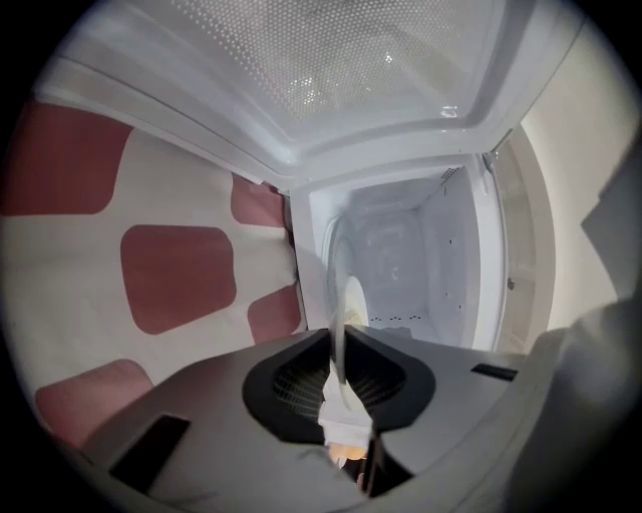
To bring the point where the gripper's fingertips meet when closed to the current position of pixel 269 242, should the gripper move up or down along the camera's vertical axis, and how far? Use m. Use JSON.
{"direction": "up", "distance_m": 0.066}

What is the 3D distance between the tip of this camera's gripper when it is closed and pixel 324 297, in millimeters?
74

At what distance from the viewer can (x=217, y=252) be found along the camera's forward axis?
0.353 ft

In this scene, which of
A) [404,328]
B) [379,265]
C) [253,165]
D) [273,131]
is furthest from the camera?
[379,265]

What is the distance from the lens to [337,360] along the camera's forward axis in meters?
0.095

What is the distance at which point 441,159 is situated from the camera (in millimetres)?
113

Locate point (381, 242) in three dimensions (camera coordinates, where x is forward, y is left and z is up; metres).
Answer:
(0.390, -0.140, 0.030)

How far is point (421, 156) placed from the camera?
0.114 meters

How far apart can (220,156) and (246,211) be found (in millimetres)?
58

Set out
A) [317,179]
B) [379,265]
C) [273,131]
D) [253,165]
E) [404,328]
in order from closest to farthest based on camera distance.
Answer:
[273,131] → [253,165] → [317,179] → [404,328] → [379,265]

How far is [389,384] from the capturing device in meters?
0.055

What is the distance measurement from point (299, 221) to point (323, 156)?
3.13 inches

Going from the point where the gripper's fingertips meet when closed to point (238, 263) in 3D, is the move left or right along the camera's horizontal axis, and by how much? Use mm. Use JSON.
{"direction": "left", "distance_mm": 91}

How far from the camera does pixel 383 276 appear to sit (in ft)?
1.292

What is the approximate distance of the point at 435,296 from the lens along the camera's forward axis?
0.951 feet

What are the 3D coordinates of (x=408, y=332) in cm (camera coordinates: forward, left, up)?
(29.8, -18.0, -17.7)

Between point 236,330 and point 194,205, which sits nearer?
point 194,205

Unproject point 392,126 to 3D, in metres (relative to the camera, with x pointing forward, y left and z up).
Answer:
(0.088, -0.048, 0.096)

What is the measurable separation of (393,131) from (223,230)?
0.525ft

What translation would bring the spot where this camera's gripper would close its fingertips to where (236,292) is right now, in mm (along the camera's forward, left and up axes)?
(11, 91, 19)

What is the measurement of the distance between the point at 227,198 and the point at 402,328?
1.331ft

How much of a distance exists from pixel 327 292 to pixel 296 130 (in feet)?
0.568

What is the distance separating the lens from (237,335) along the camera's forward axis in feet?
0.373

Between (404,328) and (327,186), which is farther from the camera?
(404,328)

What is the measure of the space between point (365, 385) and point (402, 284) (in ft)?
1.155

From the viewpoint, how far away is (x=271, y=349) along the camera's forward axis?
7.2cm
